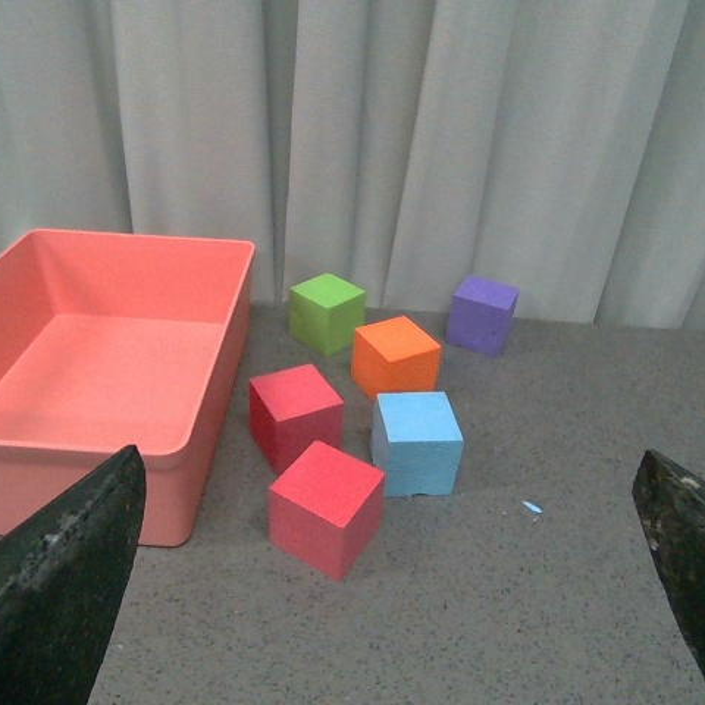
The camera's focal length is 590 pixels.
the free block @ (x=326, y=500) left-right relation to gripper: left
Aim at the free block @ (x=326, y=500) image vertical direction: down
